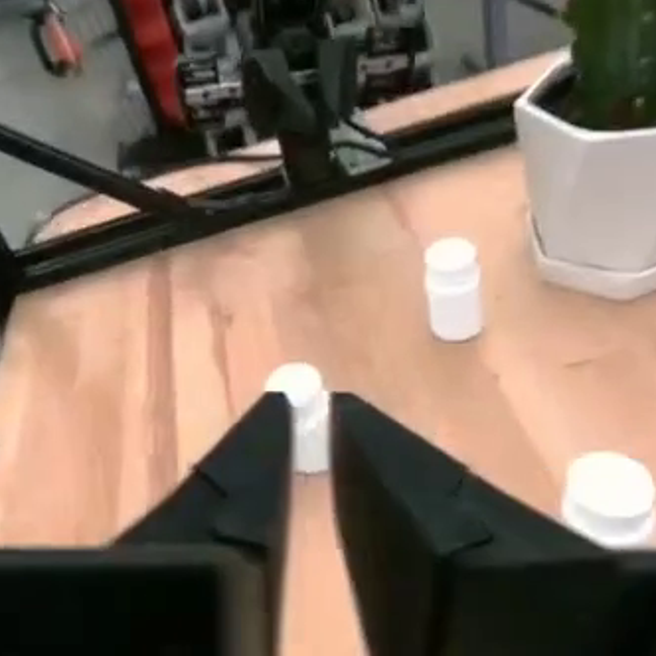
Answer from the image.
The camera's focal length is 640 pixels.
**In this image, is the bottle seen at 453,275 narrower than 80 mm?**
Yep.

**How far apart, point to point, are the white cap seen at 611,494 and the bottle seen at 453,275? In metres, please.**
0.193

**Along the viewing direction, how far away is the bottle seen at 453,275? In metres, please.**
0.451

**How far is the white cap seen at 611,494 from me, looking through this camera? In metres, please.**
0.292

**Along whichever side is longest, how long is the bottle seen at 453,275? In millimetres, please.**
78

